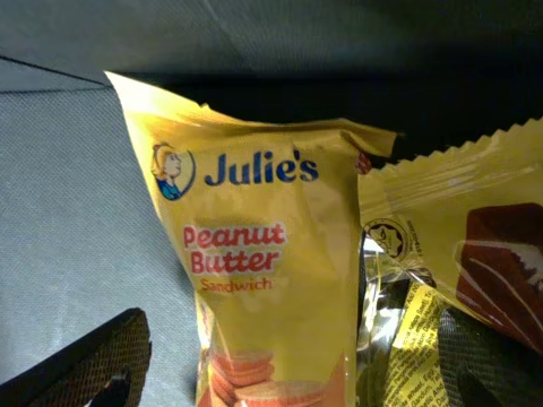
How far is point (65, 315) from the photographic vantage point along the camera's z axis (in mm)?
123

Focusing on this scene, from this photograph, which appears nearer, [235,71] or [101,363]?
[101,363]

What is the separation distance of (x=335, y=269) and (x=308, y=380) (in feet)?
0.095

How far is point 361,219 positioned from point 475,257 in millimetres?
26

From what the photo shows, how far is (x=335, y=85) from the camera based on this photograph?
0.101 meters

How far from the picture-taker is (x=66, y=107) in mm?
109

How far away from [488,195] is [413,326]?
3.6 cm

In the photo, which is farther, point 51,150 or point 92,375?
point 51,150

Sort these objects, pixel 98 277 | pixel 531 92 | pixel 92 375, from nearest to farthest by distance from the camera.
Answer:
1. pixel 92 375
2. pixel 531 92
3. pixel 98 277

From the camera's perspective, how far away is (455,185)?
78 millimetres

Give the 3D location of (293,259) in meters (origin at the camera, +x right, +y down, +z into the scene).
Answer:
(0.005, 0.012, 0.080)

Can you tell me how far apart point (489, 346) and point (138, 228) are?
0.097m

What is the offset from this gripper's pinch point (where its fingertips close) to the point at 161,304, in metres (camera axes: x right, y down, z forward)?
(-0.040, -0.002, 0.024)

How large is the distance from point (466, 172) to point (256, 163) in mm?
45

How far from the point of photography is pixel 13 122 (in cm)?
11.1

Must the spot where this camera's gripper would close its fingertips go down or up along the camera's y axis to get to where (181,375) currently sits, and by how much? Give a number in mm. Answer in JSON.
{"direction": "down", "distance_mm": 23}

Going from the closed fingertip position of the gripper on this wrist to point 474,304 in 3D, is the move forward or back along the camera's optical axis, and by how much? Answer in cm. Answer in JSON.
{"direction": "back", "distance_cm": 1.8}

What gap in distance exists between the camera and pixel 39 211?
0.116 m

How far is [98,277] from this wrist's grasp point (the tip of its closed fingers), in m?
0.065

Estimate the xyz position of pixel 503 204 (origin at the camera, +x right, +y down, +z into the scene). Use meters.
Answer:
(0.050, 0.000, 0.076)

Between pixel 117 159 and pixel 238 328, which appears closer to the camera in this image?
pixel 238 328

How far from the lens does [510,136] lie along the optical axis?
74 mm

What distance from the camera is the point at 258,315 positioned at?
0.084 metres

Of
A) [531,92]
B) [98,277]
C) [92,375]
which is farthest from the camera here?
[98,277]

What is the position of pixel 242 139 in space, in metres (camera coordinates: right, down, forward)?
(-0.006, -0.013, 0.075)

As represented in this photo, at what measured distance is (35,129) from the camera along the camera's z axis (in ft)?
0.364

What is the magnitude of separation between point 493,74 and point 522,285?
58mm
